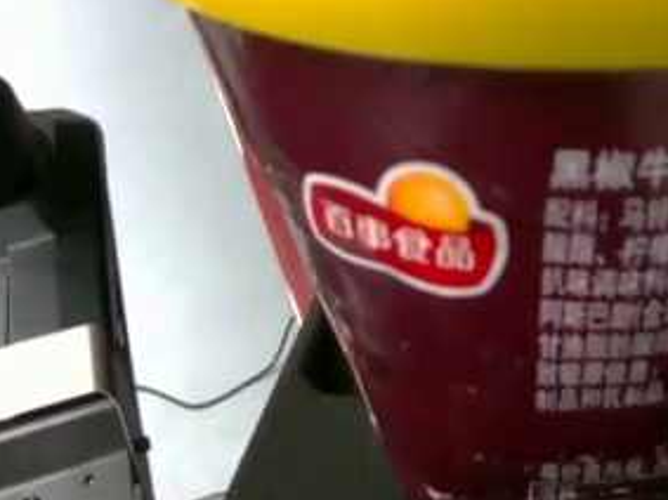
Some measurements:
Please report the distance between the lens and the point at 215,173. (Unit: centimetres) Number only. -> 154.7
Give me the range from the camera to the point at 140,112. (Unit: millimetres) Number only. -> 1709
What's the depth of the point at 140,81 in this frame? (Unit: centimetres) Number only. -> 176.1
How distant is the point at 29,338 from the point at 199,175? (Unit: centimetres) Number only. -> 104.9
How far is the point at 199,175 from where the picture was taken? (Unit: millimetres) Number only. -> 1557
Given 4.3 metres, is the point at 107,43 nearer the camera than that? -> Yes
